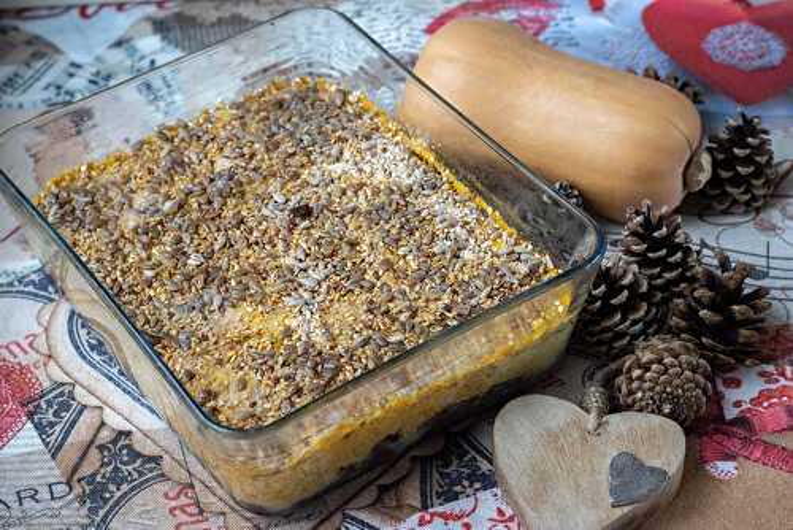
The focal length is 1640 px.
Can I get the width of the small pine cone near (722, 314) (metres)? 0.056
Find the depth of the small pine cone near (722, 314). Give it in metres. 0.930
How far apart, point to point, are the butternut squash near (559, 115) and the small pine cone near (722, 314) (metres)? 0.170
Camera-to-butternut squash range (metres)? 1.016
